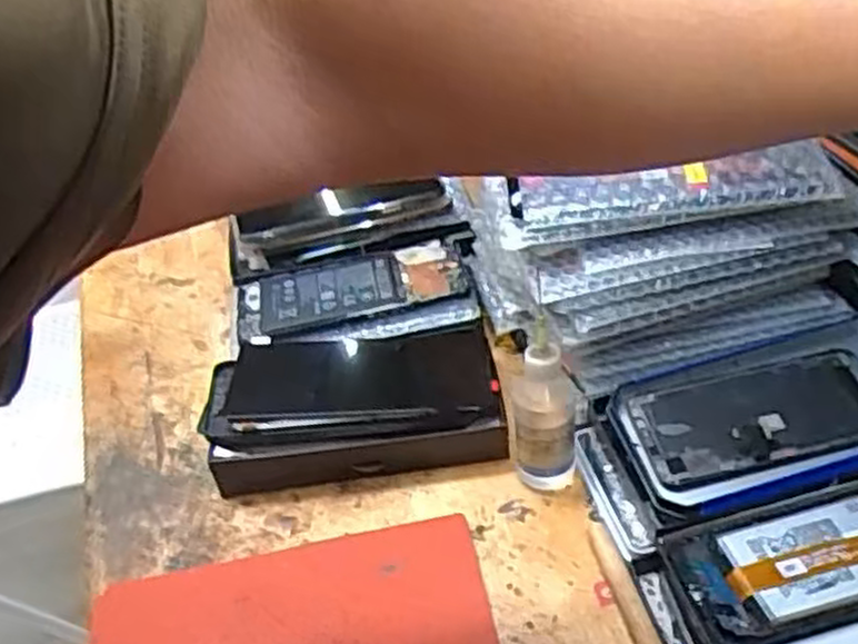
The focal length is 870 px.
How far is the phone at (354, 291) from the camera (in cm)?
61.8
